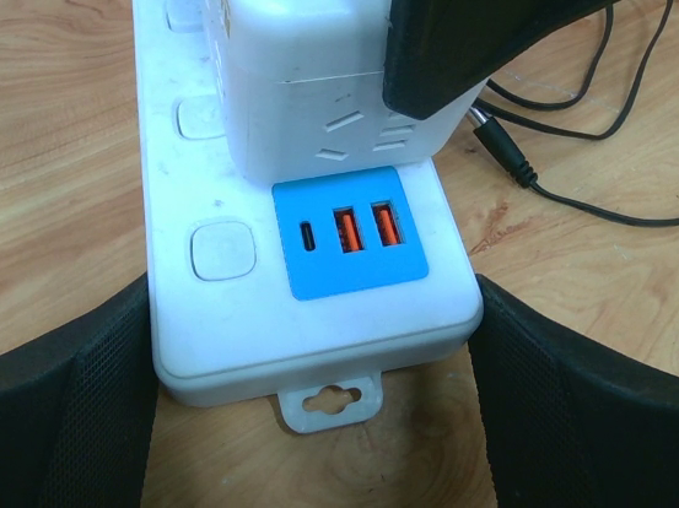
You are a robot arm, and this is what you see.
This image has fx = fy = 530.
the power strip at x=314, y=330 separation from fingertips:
31 millimetres
